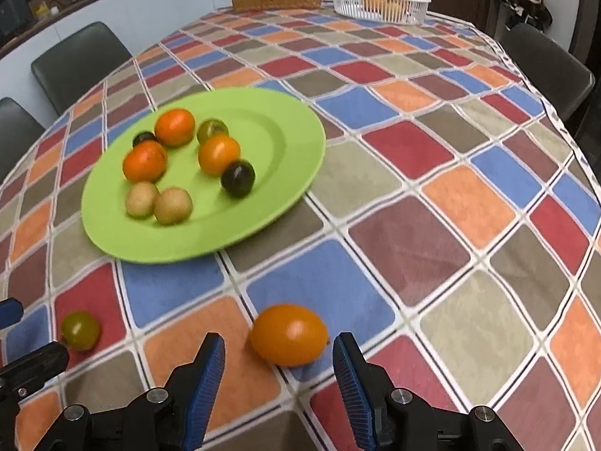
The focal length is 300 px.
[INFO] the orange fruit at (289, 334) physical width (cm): 3.7
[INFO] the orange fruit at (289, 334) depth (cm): 13.5
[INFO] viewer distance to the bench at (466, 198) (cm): 19.6
